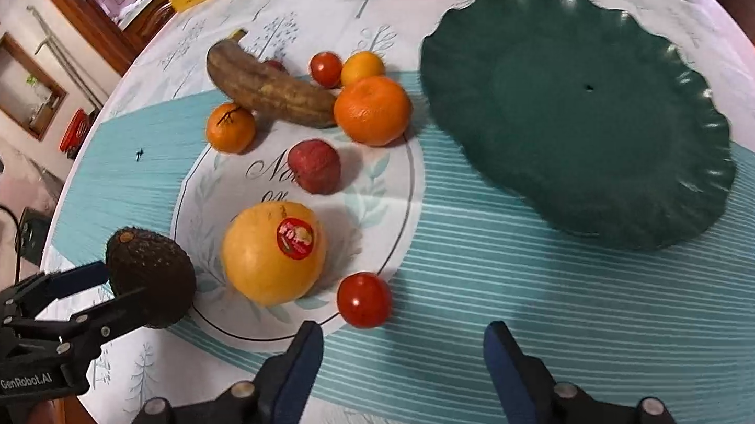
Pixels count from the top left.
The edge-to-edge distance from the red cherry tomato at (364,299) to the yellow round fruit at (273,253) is 1.2 centimetres.
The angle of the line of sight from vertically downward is 28 degrees.
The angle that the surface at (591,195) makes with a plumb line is 67 degrees.
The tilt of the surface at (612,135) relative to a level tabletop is 1 degree.
